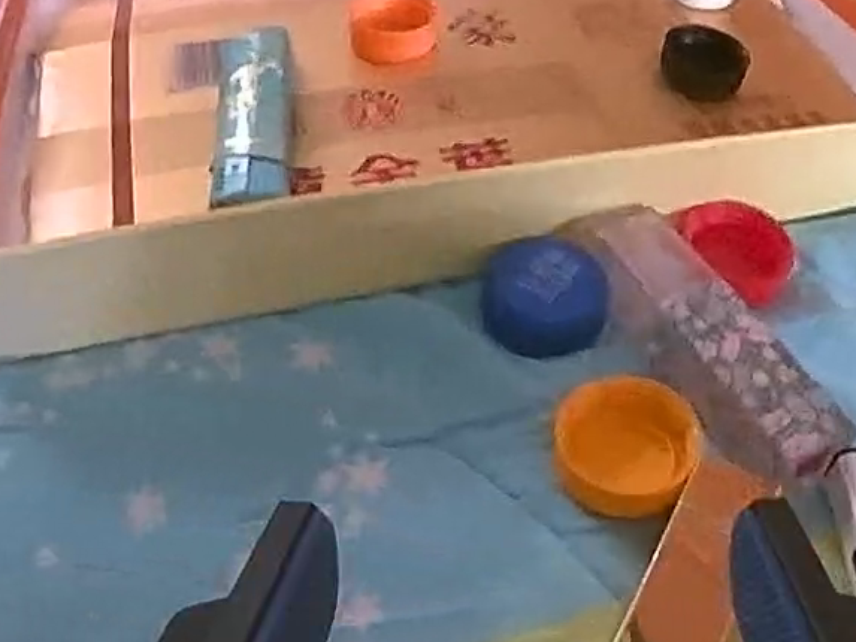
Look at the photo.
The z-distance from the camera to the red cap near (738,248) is 0.237 metres.
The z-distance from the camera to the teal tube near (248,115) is 0.247 metres.
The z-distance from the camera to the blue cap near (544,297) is 0.211 metres.
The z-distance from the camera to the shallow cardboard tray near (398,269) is 0.219 metres.
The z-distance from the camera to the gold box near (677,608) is 0.152 metres.
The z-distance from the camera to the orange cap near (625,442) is 0.189 metres.
